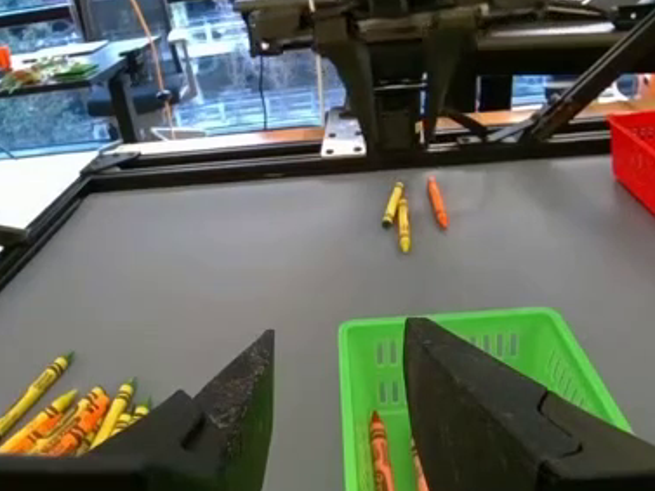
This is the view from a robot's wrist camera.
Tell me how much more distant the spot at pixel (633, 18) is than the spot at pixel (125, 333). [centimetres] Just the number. 42.0
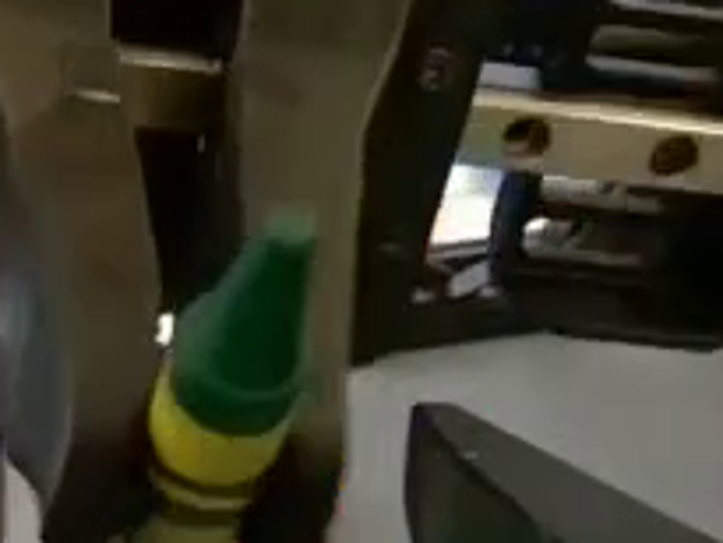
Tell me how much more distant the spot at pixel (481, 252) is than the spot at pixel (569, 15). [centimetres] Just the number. 42.7
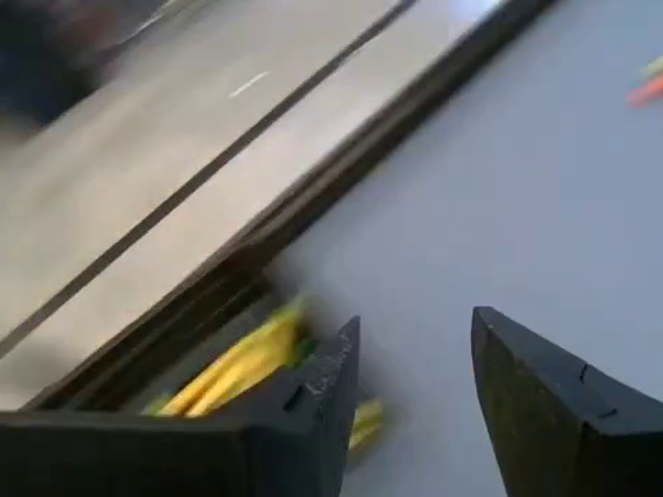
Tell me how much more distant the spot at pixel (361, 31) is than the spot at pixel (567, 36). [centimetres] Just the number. 155.1
